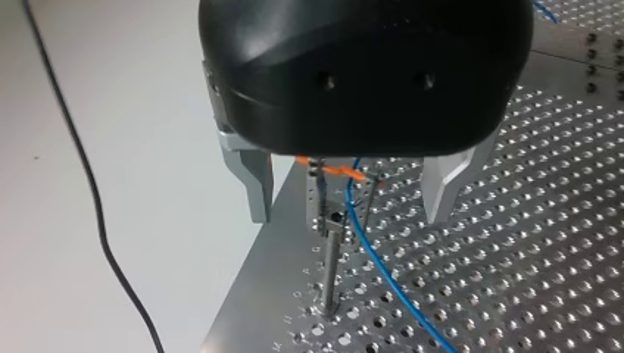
Q1. As seen in the photo, which lies farther from the camera: the orange clip at x=334, y=171 or the spot at pixel x=236, y=264?
A1. the spot at pixel x=236, y=264

Q2. If I'm looking through this camera, how far away is the spot at pixel x=293, y=306?
A2. 13 inches

Q3. What distance is the spot at pixel x=456, y=233 from the camera at?
A3. 14 inches

Q4. closer to camera: the spot at pixel x=462, y=212 or the post at x=328, y=255?
A4. the post at x=328, y=255

